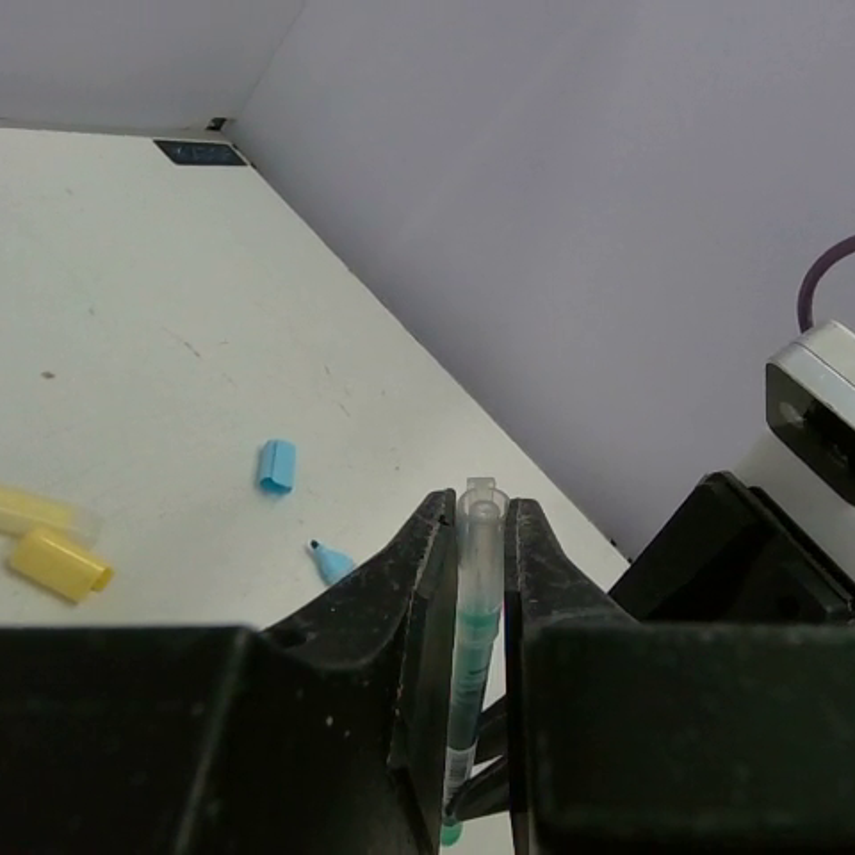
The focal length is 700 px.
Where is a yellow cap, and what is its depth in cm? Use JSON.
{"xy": [47, 556], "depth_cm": 34.3}
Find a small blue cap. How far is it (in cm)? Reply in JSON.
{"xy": [276, 458], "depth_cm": 49.5}
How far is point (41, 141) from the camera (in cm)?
55.5
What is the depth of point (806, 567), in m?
0.209
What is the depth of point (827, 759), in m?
0.030
